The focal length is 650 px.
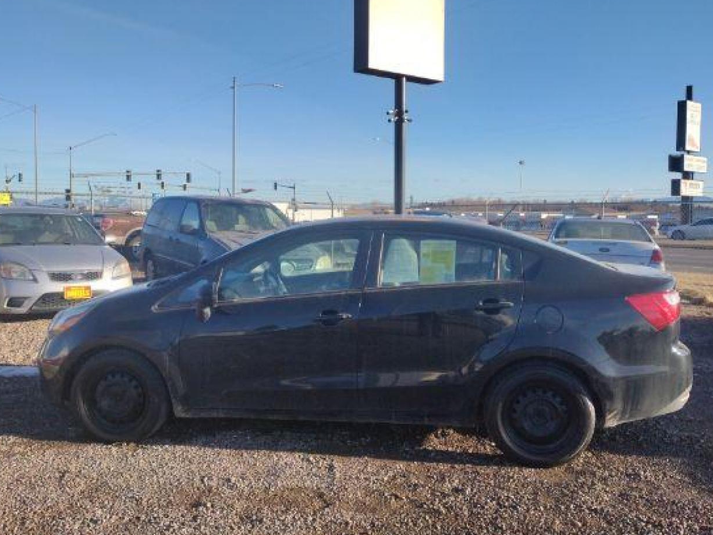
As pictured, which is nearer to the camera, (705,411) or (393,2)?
(705,411)

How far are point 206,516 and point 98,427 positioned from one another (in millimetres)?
1436

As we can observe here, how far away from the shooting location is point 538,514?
342cm

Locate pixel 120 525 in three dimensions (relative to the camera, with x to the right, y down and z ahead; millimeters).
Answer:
(-1190, 1304, 3317)

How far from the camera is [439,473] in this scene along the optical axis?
13.0ft

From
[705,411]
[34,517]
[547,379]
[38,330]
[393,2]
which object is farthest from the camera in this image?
[393,2]

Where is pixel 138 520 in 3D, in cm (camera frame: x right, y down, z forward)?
(-112, 130, 338)

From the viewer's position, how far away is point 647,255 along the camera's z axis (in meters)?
9.90

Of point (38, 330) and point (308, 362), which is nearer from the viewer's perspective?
point (308, 362)

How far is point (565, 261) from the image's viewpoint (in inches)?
165

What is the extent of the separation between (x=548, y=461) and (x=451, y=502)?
819 millimetres

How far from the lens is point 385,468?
401cm

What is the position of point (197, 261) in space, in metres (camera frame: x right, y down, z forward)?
(-2.41, -0.09, 9.86)

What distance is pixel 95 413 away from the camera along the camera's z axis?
4.47m

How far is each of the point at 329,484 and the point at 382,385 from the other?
2.31 ft

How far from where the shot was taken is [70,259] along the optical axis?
28.1 ft

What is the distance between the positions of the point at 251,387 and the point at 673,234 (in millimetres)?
39758

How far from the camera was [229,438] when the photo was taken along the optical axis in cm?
451

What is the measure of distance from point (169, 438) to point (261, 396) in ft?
2.57

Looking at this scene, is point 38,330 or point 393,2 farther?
point 393,2

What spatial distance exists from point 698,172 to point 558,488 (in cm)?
2605

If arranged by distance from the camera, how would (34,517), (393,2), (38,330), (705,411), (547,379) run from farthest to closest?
(393,2) → (38,330) → (705,411) → (547,379) → (34,517)

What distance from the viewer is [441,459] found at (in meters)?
4.16
